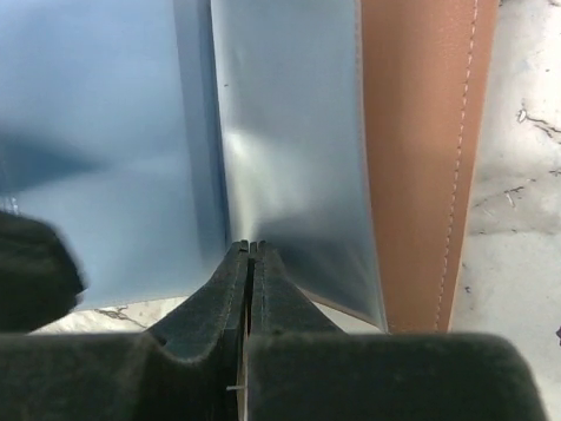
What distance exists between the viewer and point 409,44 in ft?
0.344

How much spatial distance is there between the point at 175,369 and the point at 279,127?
0.290ft

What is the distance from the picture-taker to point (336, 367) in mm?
32

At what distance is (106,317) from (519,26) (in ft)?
0.646

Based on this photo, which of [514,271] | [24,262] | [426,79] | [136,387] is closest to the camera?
[136,387]

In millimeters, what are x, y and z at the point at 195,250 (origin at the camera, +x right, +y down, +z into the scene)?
(-28, 13, 150)

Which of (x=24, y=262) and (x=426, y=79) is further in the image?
(x=426, y=79)

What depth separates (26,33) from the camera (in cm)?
11.1

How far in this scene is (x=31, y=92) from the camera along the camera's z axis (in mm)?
117

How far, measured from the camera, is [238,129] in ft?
0.428

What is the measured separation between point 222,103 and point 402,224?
0.060 meters

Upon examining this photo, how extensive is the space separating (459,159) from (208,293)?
2.63 inches

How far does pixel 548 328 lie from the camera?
0.130m

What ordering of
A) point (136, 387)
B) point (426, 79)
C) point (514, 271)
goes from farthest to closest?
point (514, 271), point (426, 79), point (136, 387)

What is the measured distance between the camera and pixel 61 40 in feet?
0.373

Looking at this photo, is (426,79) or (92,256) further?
(92,256)

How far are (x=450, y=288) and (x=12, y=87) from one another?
0.128 m

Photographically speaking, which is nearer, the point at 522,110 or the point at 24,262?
the point at 24,262

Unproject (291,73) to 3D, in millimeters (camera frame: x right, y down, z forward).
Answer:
(3, -33, 112)

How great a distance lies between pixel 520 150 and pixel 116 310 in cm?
17.4

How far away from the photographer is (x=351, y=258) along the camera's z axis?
0.126m

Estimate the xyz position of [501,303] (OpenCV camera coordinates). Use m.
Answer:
(0.063, 0.027, 0.133)

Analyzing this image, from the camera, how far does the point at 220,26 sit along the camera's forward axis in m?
0.119
